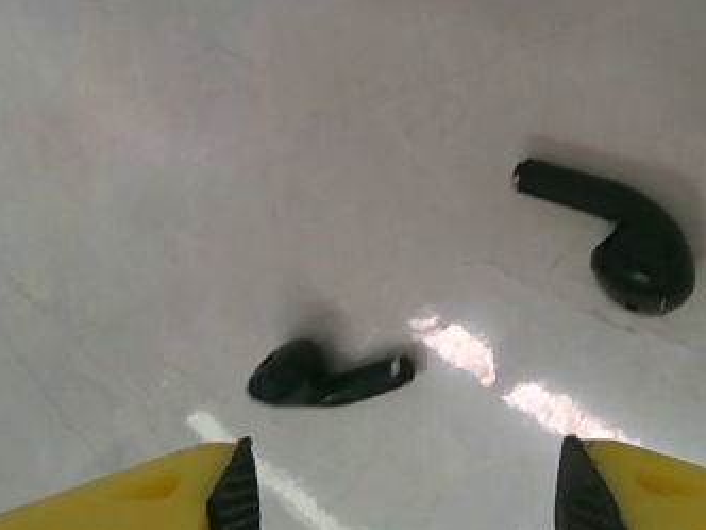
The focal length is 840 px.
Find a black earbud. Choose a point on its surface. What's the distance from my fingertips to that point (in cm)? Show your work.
Where the fingertips would meet: pixel (405, 484), depth ≈ 9.3 cm
Black earbud: pixel (641, 262), depth ≈ 12.4 cm
Forward = object depth - fingertip depth = 12.4 - 9.3 = 3.1 cm
Right of the fingertips ≈ 3.6 cm
Down from the fingertips ≈ -2.1 cm
Total distance = sqrt(forward^2 + right^2 + down^2) = sqrt(3.1^2 + 3.6^2 + (-2.1)^2) = 5.2 cm
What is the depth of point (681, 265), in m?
0.124
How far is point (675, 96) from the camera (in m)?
0.127
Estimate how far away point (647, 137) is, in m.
0.130
